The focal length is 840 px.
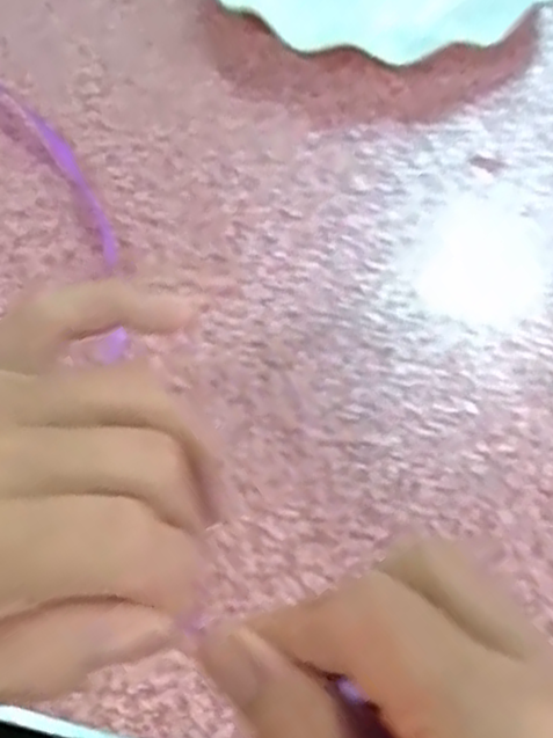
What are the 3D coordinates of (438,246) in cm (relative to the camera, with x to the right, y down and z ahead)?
(7.2, -5.3, 38.7)

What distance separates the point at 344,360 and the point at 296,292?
0.130 ft

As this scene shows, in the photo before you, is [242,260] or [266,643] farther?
[242,260]

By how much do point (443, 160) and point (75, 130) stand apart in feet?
0.576

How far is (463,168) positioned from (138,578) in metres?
0.299

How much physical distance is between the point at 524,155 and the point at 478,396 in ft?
0.468

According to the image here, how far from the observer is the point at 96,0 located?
0.464 meters

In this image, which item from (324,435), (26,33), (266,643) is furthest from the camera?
(26,33)

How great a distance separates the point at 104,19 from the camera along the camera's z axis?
456 millimetres

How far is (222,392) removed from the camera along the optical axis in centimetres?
34.3

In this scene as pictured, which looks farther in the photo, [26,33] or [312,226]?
[26,33]

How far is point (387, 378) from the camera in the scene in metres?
0.347

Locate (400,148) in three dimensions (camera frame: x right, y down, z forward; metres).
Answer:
(0.059, -0.102, 0.419)

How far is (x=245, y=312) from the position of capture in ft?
1.198

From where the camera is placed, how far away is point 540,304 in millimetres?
367

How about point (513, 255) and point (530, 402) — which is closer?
point (530, 402)

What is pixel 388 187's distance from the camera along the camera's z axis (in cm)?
40.2

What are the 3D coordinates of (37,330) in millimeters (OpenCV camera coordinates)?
(-63, -10, 228)

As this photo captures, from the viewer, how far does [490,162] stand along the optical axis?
16.46 inches

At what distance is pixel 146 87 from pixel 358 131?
4.19 inches

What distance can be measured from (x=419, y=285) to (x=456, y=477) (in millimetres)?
93

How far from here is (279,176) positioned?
16.11 inches

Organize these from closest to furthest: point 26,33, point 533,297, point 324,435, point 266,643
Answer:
point 266,643 → point 324,435 → point 533,297 → point 26,33
